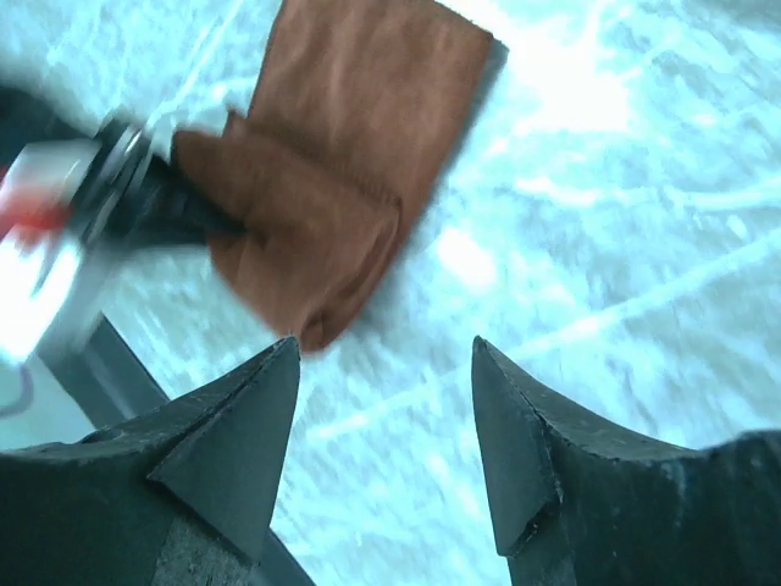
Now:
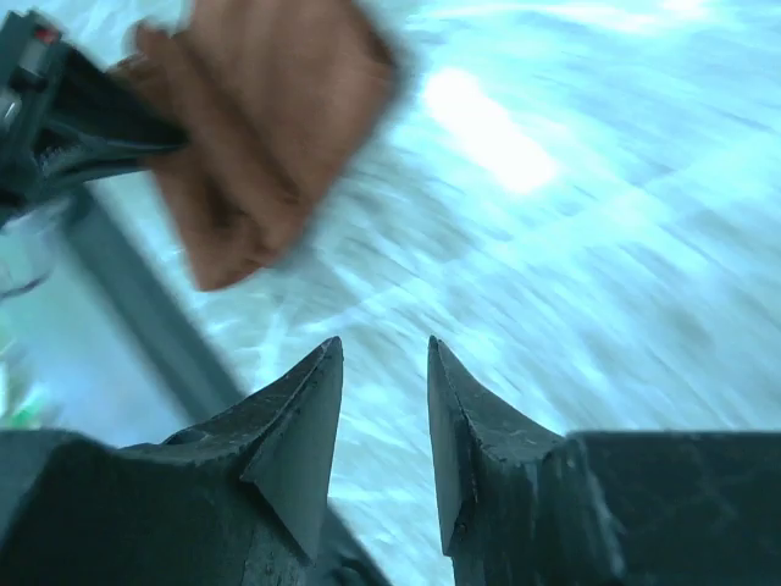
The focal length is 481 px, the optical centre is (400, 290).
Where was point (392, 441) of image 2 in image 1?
[399, 535]
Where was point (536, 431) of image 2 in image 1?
on the gripper
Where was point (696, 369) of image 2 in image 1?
hidden
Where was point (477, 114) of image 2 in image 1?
[465, 253]
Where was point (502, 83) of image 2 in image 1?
[483, 232]
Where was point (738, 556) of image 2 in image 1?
on the gripper
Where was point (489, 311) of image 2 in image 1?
hidden
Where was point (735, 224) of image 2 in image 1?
[665, 333]
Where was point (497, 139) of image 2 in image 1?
[481, 272]
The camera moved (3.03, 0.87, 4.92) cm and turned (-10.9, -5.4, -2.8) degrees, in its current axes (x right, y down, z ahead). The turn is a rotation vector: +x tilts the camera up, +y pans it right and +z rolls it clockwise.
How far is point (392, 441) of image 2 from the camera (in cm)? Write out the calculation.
In image 1: (399, 535)
Lens distortion: small
Corrected for the turn = (399, 535) rotated by (10.9, 5.4, 2.8) degrees = (434, 430)
Shift in x = 434 - 392 = 42 px
Pixels from centre = 434 - 400 = 34 px
Depth = (focal length * move right - pixels from centre * move ahead) / shift = (481 * 3.03 - 34 * 4.92) / 42 = (1457.43 - 167.28) / 42 = 1290.15 / 42 = 30.7 cm
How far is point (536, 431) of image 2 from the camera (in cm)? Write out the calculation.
In image 1: it moves with the camera, so can't triangulate
Depth by eye ~ 8.0 cm
